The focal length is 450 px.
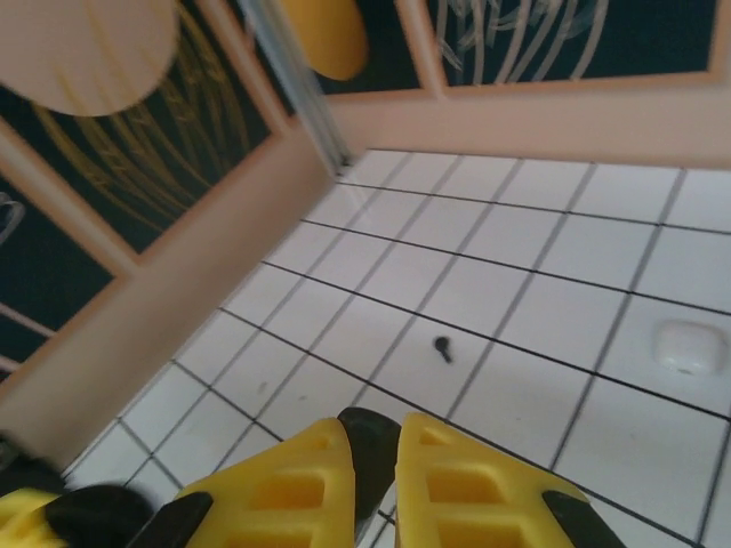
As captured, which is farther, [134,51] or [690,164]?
[134,51]

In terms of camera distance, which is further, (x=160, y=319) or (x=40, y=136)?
(x=160, y=319)

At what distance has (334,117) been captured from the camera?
839 millimetres

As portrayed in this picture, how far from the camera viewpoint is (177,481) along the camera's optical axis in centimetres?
49.9

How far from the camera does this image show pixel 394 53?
2.144 feet

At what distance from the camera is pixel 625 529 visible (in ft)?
1.055

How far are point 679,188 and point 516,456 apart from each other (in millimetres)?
362

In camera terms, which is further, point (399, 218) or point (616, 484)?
point (399, 218)

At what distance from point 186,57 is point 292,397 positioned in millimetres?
510

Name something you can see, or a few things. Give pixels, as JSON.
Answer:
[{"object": "black bud", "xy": [368, 462]}]

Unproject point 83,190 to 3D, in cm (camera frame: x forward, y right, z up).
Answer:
(58.9, -37.1, 11.7)

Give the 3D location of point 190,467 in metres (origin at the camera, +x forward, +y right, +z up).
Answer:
(0.505, -0.197, -0.213)

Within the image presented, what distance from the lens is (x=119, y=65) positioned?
0.591 metres

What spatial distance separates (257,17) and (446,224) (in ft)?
1.467

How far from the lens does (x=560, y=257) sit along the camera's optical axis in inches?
19.99

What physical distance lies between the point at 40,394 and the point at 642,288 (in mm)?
739

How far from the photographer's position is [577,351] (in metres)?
0.425

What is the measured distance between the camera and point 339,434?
0.270ft
